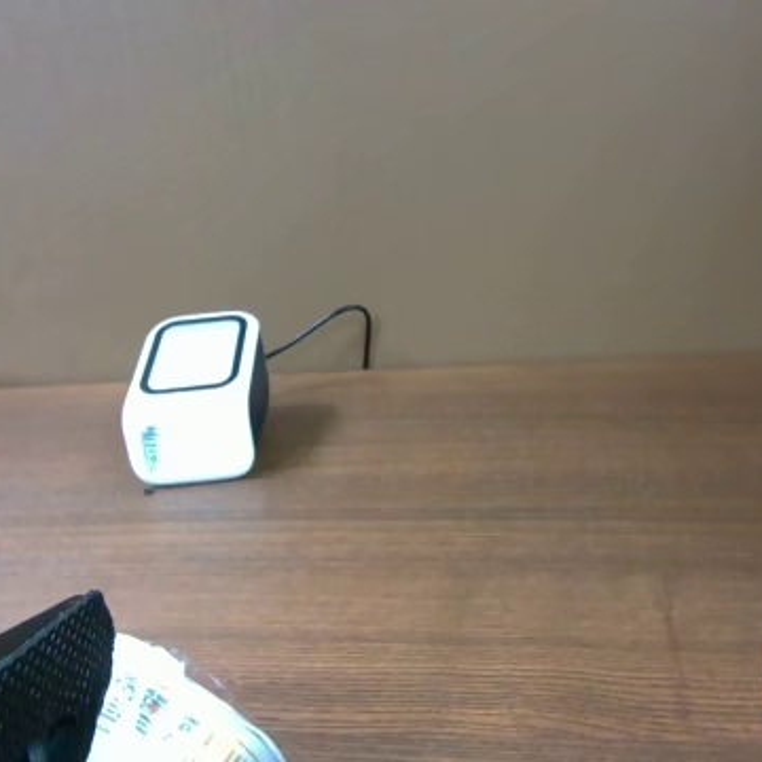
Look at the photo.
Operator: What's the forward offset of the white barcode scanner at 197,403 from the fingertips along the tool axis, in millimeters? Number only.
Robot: 349
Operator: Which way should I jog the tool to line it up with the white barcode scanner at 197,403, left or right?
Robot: left
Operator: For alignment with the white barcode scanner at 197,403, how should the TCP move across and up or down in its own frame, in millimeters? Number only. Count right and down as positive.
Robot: -171, 140
